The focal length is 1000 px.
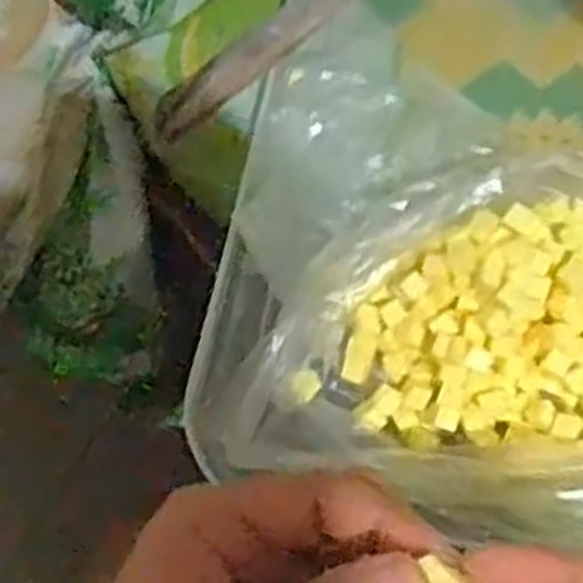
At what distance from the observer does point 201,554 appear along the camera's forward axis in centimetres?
27.1

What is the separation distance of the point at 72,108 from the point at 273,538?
0.296 m

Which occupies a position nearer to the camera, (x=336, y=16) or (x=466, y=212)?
(x=466, y=212)

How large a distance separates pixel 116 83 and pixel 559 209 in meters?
0.223

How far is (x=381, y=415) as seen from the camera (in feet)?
1.207

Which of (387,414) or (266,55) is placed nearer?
(387,414)

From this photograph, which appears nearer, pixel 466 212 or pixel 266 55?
pixel 466 212

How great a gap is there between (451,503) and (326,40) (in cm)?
22.0

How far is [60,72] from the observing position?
18.95 inches

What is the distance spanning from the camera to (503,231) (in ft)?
1.189

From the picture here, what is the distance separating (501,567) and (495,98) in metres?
0.260

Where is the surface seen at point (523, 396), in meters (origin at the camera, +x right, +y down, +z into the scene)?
(0.086, 0.039, 0.368)

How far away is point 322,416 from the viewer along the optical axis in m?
0.368

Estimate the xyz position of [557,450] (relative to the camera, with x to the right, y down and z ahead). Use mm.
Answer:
(94, 56, 351)

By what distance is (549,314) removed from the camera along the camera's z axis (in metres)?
0.368

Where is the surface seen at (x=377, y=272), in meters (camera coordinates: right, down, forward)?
(0.031, -0.007, 0.357)

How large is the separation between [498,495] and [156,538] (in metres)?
0.128

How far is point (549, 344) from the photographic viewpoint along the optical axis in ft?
1.196

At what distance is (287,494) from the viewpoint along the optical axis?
0.272 meters

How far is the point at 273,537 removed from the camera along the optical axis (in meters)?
0.269

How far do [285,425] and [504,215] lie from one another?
0.362ft
